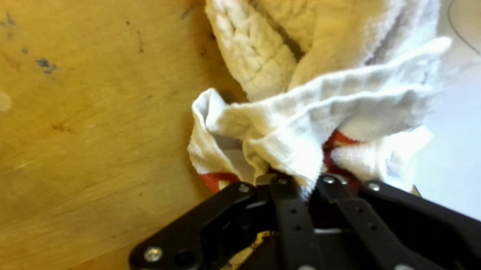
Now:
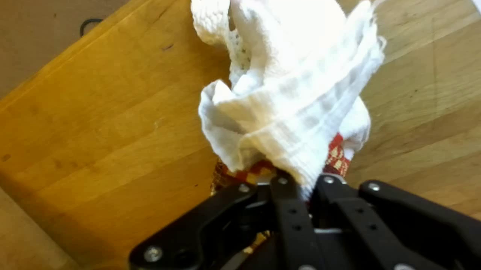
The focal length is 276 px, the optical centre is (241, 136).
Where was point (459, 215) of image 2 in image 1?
on the gripper
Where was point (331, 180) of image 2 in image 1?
on the gripper
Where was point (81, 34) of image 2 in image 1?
out of view
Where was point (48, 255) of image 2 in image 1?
out of view
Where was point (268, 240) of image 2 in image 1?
on the gripper
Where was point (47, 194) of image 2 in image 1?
out of view
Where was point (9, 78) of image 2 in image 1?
out of view
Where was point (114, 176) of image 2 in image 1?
out of view
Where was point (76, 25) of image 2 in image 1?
out of view
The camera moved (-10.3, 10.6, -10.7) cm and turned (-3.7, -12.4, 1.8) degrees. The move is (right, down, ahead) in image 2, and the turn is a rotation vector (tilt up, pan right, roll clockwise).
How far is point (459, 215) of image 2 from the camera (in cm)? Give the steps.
Match in image 1: it moves with the camera, so can't triangulate
Depth by eye: about 10.1 cm
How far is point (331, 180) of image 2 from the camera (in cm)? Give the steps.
Match in image 1: it moves with the camera, so can't triangulate
Depth by eye: about 12.8 cm
